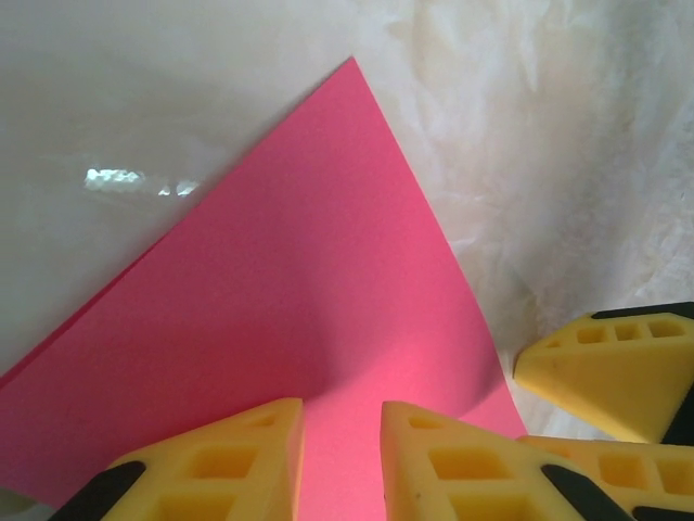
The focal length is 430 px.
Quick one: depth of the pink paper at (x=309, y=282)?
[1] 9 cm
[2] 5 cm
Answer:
1
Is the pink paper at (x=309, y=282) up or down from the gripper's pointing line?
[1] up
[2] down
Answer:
1
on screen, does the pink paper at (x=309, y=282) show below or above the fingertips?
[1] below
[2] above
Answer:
2
